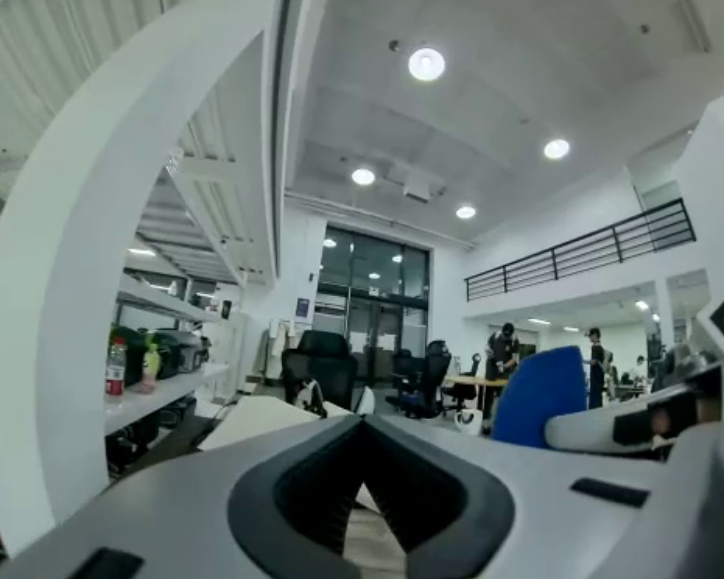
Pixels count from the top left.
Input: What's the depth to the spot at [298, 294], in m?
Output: Around 5.647 metres.
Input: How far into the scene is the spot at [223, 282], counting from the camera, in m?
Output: About 2.225 metres from the camera.
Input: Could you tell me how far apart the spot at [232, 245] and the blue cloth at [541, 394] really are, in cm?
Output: The distance is about 450.9 centimetres.
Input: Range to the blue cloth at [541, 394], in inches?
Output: 5.8 inches or so.
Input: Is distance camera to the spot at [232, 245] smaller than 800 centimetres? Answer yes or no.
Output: Yes.
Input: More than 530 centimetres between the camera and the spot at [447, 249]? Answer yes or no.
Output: Yes.
